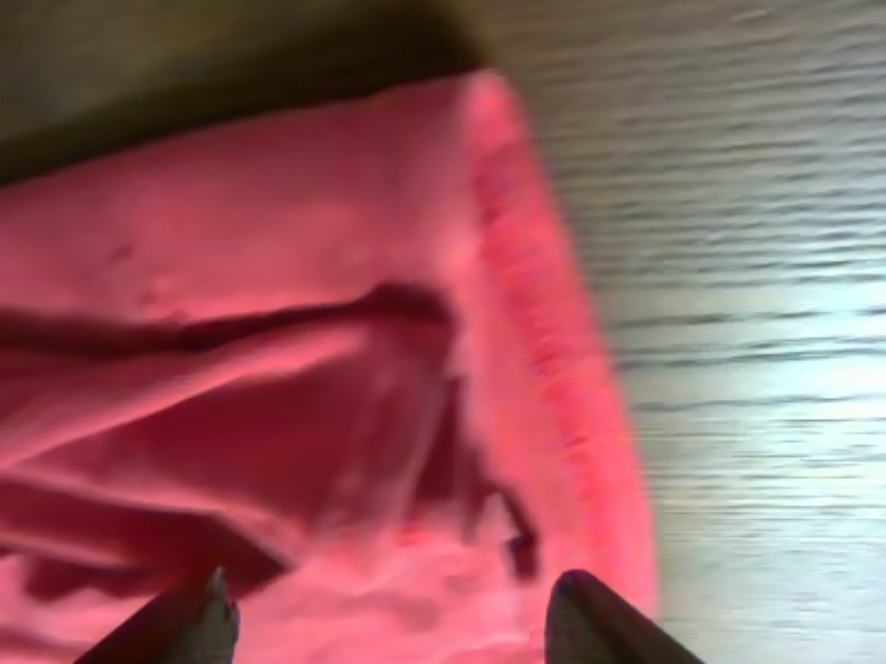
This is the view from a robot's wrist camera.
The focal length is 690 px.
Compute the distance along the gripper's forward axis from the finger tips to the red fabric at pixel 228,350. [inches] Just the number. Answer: 2
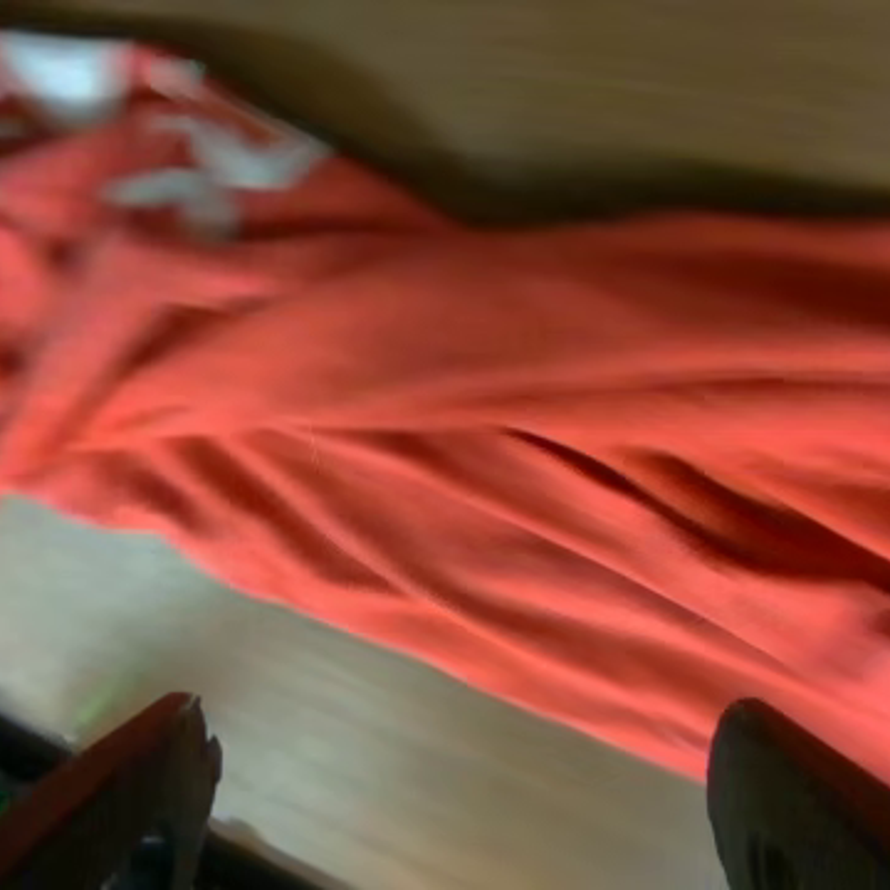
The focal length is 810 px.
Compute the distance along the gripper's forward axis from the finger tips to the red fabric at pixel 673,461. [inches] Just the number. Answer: 5
